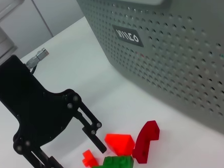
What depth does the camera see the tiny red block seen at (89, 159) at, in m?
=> 0.357 m
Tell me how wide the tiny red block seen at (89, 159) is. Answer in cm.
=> 1.4 cm
